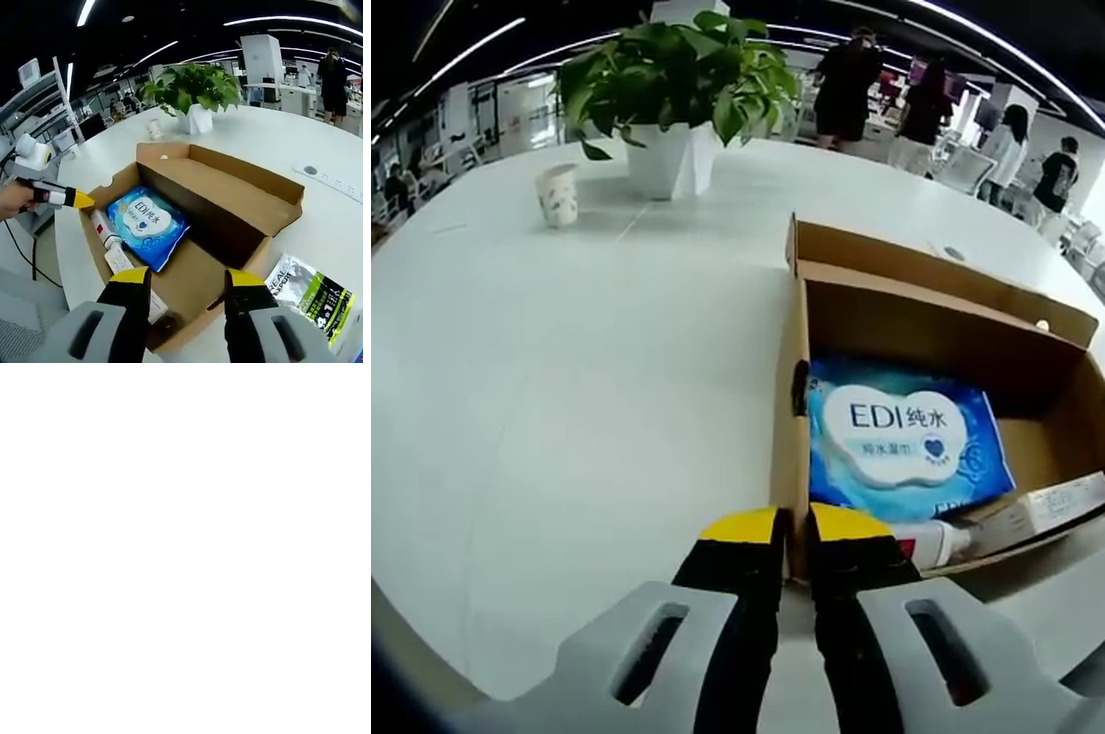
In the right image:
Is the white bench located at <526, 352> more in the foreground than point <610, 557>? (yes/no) No.
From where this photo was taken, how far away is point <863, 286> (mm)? Roughly 169 millimetres.
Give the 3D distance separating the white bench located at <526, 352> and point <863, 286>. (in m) Roughly 0.286 metres.
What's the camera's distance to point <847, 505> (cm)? Roughly 15.8 centimetres.
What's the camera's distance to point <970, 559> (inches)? Roughly 5.3 inches.
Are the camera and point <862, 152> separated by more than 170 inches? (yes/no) No.
